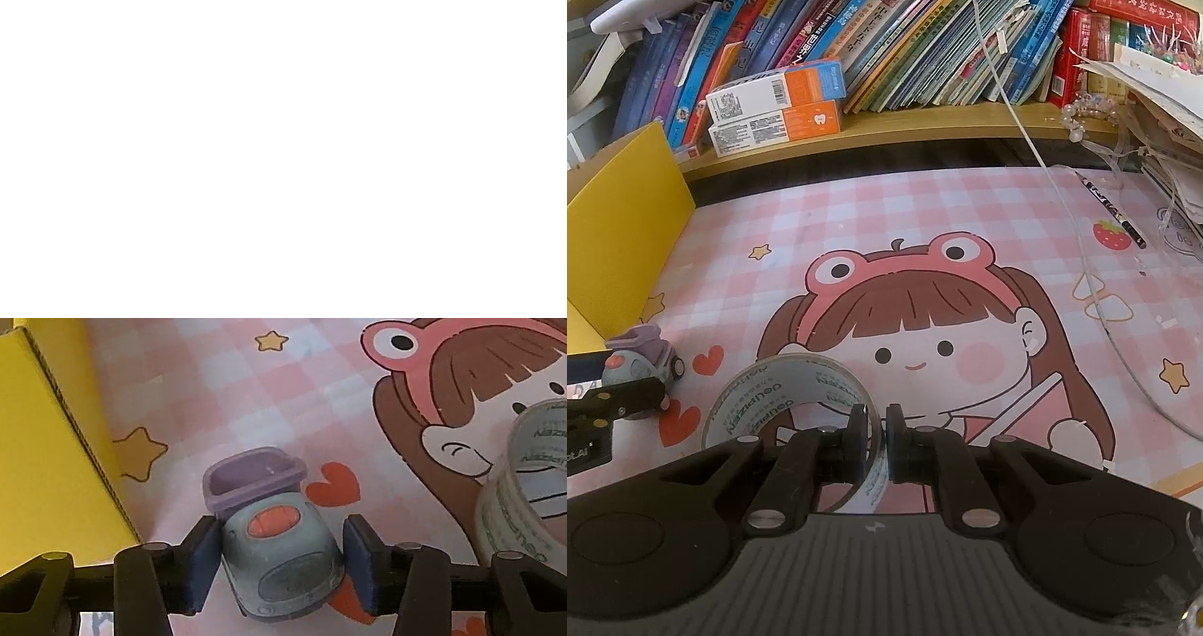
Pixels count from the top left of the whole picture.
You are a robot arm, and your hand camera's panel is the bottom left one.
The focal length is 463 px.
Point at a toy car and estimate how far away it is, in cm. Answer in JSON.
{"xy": [281, 548], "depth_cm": 13.0}
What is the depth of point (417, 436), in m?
0.226
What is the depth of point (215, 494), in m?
0.150
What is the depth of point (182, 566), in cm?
10.2
